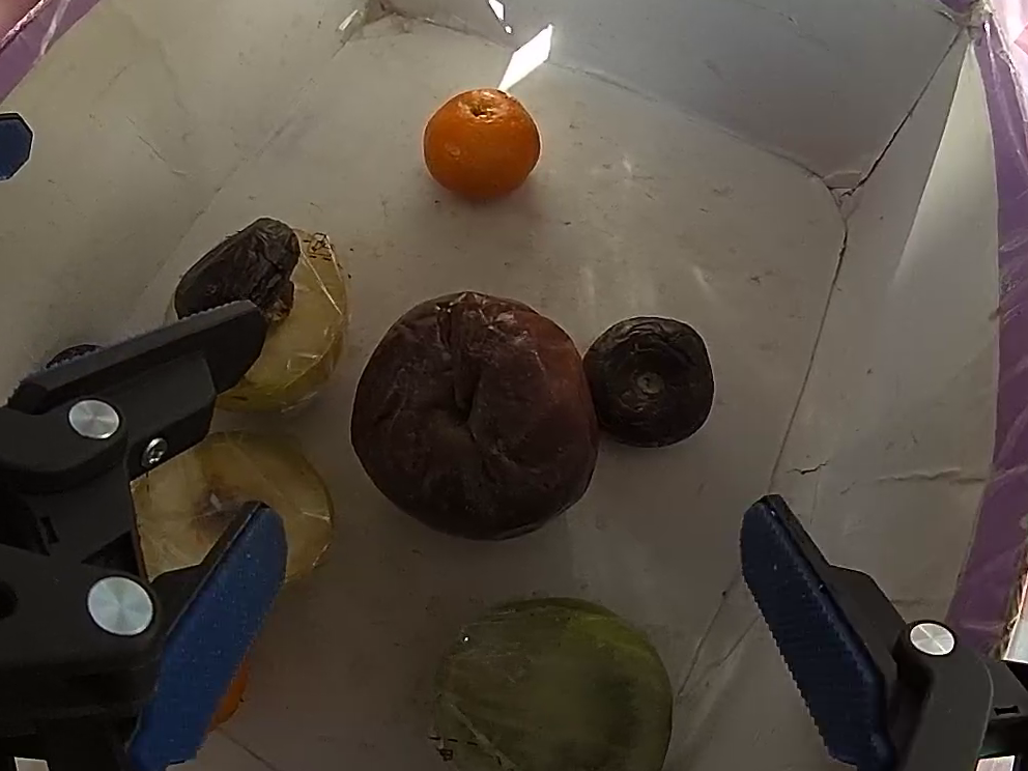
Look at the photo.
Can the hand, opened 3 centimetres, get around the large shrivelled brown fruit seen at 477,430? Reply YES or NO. NO
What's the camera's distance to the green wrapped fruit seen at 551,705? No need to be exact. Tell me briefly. Somewhere near 14 centimetres.
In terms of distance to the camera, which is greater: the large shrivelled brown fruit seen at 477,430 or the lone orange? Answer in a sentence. The more distant is the lone orange.
